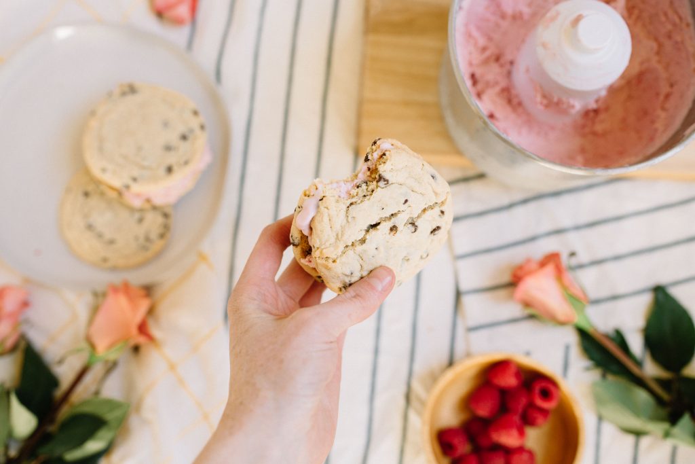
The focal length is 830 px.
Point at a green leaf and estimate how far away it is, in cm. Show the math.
Pixel: (630, 407)
Edges: (591, 386), (668, 429)
Size in the image = sqrt((668 - 591)^2 + (429 - 386)^2) = 88 px
Physical size: about 5.3 cm
Distance = focal length * physical size / size in the image = 830 * 5.3 / 88 = 50.0 cm
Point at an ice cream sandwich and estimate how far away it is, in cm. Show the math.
Pixel: (373, 219)
Edges: (295, 257), (445, 182)
Size in the image = sqrt((445 - 295)^2 + (257 - 182)^2) = 168 px
Physical size: about 7.7 cm
Distance = focal length * physical size / size in the image = 830 * 7.7 / 168 = 38.0 cm
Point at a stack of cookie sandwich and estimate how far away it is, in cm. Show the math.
Pixel: (134, 174)
Edges: (94, 263), (170, 90)
Size in the image = sqrt((170 - 94)^2 + (263 - 90)^2) = 189 px
Physical size: about 11.7 cm
Distance = focal length * physical size / size in the image = 830 * 11.7 / 189 = 51.4 cm
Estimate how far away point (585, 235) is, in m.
0.522
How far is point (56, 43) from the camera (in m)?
0.545
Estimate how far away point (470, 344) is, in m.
0.514
